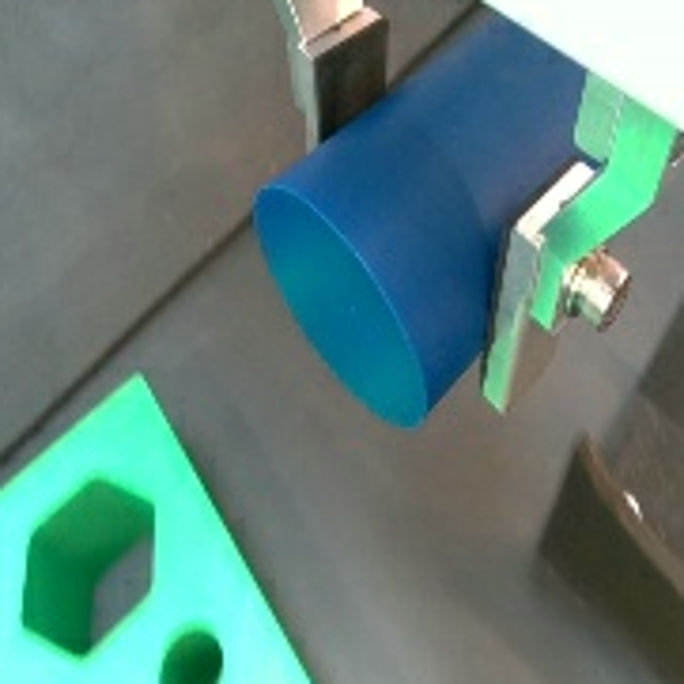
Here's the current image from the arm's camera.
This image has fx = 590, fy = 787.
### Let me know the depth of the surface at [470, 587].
9.7 inches

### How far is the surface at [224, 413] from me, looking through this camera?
11.7 inches

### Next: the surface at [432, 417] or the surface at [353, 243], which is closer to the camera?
the surface at [353, 243]

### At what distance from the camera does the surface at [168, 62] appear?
12.7 inches

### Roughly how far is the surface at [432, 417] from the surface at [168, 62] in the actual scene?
7.7 inches

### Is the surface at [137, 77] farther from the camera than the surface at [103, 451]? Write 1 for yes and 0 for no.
1

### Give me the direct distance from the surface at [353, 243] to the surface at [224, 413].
7.7 inches

